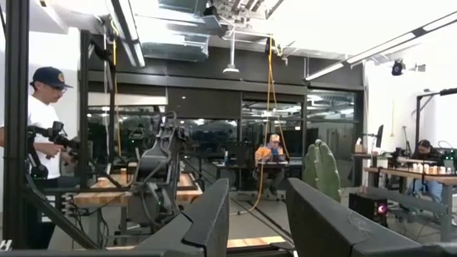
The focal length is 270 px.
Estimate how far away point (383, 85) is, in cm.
541.0
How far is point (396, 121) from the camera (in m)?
5.203
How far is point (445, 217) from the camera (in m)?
2.723
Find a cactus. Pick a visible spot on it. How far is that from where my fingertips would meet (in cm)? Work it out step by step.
Where the fingertips would meet: pixel (264, 192), depth ≈ 10.9 cm
Cactus: pixel (321, 173), depth ≈ 47.7 cm
Ahead = object depth - fingertip depth = 47.7 - 10.9 = 36.8 cm
Right of the fingertips ≈ 13.7 cm
Down from the fingertips ≈ 3.0 cm
Distance = sqrt(ahead^2 + right^2 + down^2) = sqrt(36.8^2 + 13.7^2 + 3.0^2) = 39.4 cm
